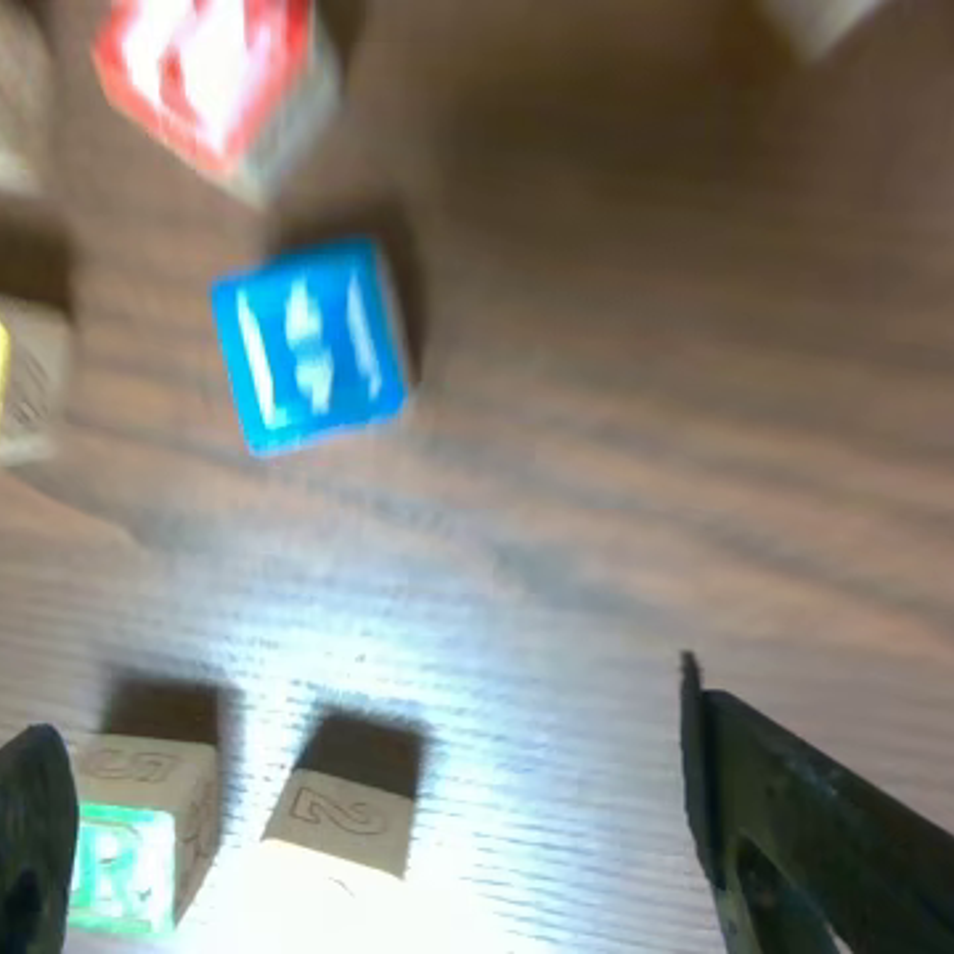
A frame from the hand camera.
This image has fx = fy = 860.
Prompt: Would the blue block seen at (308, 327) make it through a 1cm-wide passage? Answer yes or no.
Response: no

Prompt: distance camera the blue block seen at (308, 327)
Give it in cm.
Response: 15.4

